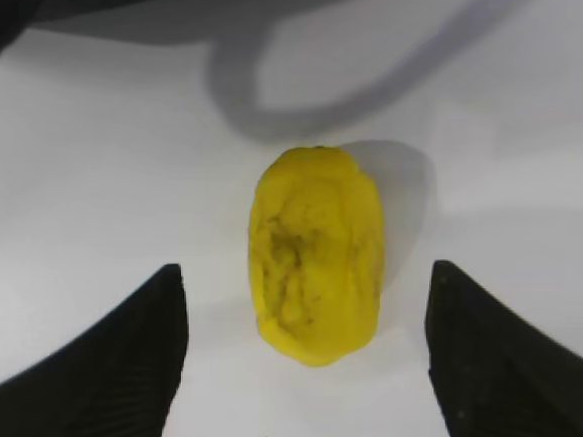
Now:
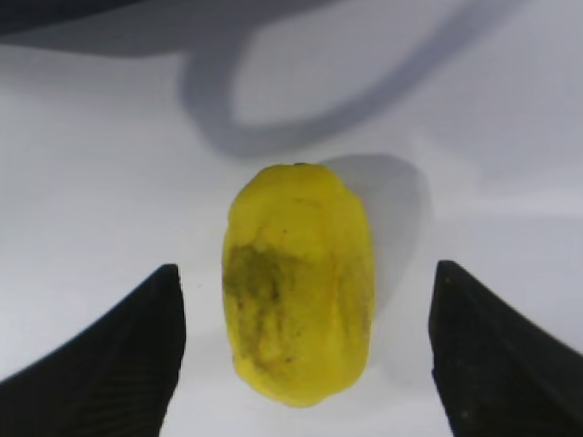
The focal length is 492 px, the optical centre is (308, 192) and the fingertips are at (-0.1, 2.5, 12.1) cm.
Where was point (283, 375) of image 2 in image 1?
[304, 335]
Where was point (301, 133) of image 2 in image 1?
[317, 119]
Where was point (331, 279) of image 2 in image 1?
[348, 250]
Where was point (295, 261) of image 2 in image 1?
[316, 233]
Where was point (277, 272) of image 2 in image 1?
[299, 242]
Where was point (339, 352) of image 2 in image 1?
[354, 315]
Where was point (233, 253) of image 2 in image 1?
[259, 225]
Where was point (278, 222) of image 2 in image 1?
[301, 198]
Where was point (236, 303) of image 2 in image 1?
[262, 270]
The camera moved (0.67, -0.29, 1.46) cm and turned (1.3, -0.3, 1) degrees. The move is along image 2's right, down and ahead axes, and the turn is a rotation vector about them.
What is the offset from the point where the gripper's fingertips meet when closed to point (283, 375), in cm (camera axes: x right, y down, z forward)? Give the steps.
In image 1: (304, 335)
Lens distortion: small
Without the rotation = (304, 335) rotated by (-1.3, 0.3, -1) degrees = (309, 347)
Disparity in y = 347 - 375 = -28 px
Pixels from centre = 347 - 192 = 155 px
Depth = (focal length × move down - pixels from centre × move ahead) / disparity = (492 × (-0.29) - 155 × 1.46) / (-28) = (-142.68 - 226.3) / (-28) = -368.98 / (-28) = 13.2 cm
Right of the camera = (x - centre x) × depth / focal length = (283 - 308) × 13.2 / 492 = -0.7 cm
Down from the camera = (y - centre y) × depth / focal length = (375 - 192) × 13.2 / 492 = 4.9 cm
From the fingertips = (right, down, depth) - fingertips = (-0.7, 4.9, 13.2) - (-0.1, 2.5, 12.1) = (-0.6, 2.4, 1.1) cm
Would the fingertips close on that exact spot? no
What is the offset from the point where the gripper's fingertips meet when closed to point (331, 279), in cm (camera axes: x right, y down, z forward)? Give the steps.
In image 1: (348, 250)
Lens distortion: small
Without the rotation = (348, 250) rotated by (-1.3, 0.3, -1) degrees = (352, 261)
Disparity in x = 352 - 331 = 21 px
Pixels from centre = 352 - 308 = 44 px
Depth = (focal length × move right - pixels from centre × move ahead) / disparity = (492 × 0.67 - 44 × 1.46) / 21 = (329.64 - 64.24) / 21 = 265.4 / 21 = 12.6 cm
Right of the camera = (x - centre x) × depth / focal length = (331 - 308) × 12.6 / 492 = 0.6 cm
Down from the camera = (y - centre y) × depth / focal length = (279 - 192) × 12.6 / 492 = 2.2 cm
From the fingertips = (right, down, depth) - fingertips = (0.6, 2.2, 12.6) - (-0.1, 2.5, 12.1) = (0.7, -0.3, 0.5) cm
Would the fingertips close on that exact spot? maybe
